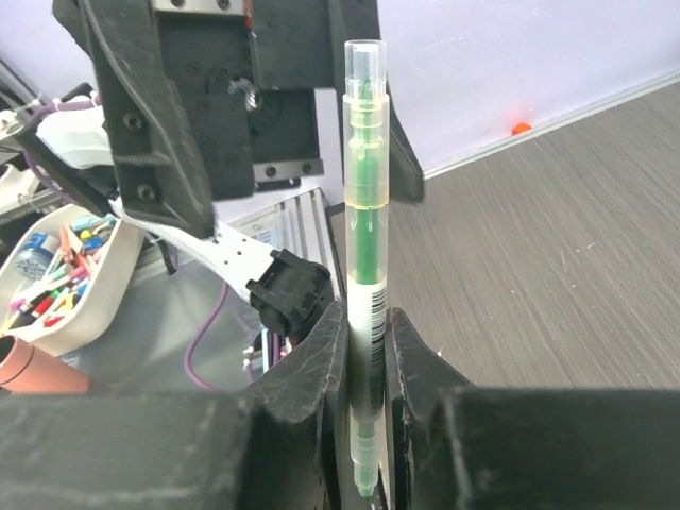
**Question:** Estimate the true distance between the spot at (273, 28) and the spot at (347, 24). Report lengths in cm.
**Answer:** approximately 3.5 cm

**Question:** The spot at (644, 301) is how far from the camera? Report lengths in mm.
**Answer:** approximately 498 mm

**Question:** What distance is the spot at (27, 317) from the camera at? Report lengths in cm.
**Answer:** approximately 87.9 cm

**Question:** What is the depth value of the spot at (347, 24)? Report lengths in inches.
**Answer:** approximately 8.5 in

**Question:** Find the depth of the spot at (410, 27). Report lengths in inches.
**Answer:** approximately 26.2 in

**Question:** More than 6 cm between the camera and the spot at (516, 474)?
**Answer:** nope

